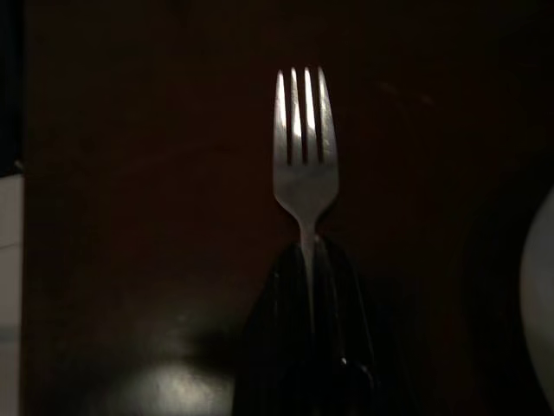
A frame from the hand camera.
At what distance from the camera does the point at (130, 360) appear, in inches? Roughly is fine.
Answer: 5 inches.
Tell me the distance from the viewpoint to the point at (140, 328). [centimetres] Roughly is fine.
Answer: 12 centimetres.
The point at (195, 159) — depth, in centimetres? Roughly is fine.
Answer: 14 centimetres.
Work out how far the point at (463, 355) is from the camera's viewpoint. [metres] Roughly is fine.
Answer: 0.10 metres.
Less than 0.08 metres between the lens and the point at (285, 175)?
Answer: No.
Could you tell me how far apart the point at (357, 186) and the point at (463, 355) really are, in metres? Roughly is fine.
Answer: 0.06 metres.
